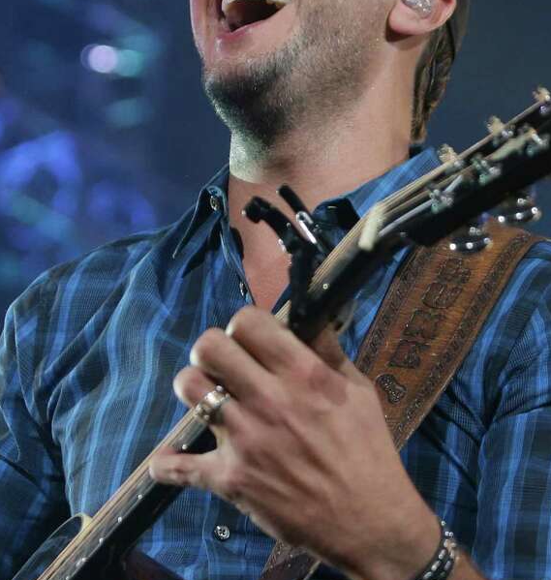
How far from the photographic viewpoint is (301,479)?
142 cm

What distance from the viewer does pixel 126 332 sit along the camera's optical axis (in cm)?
242

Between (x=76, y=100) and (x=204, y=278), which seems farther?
(x=76, y=100)

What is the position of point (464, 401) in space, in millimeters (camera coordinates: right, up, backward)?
(278, -165, -2016)

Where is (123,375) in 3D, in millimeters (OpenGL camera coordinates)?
(-265, -149, -2357)

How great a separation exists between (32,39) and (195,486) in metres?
3.90

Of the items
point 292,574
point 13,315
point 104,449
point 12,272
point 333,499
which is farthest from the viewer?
point 12,272

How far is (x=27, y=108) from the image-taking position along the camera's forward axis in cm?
508

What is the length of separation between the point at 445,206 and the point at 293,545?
1.32 feet

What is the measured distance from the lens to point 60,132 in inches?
202

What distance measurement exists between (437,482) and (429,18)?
111 centimetres

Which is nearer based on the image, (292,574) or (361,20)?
(292,574)

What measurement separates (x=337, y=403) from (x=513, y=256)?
744 mm

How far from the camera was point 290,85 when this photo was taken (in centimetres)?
254

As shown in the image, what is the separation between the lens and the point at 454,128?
18.4ft

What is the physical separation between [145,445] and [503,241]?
65 cm

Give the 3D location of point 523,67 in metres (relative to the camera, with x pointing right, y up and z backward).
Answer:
(1.03, 0.93, -5.77)

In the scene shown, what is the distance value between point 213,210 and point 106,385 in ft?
1.36

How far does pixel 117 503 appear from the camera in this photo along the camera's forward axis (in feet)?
5.87

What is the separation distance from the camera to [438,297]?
6.63ft

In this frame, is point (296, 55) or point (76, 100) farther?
point (76, 100)

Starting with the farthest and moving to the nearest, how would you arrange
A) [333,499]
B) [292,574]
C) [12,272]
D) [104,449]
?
[12,272]
[104,449]
[292,574]
[333,499]

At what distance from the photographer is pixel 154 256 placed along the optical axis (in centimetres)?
256
